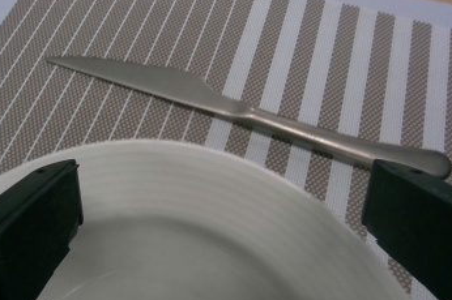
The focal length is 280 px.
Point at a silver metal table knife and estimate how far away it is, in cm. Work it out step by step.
Pixel: (231, 110)
Edge pixels: (73, 56), (449, 175)
Size in the image = sqrt((449 - 73)^2 + (175 - 56)^2) = 394 px
True size: about 21.9 cm
Depth = focal length * true size / size in the image = 280 * 21.9 / 394 = 15.6 cm
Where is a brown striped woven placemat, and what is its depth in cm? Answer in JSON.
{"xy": [133, 33], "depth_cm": 18.1}
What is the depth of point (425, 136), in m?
0.156
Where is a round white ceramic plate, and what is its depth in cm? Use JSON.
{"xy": [192, 217], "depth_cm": 11.4}
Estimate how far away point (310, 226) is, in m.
0.109
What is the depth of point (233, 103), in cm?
16.3
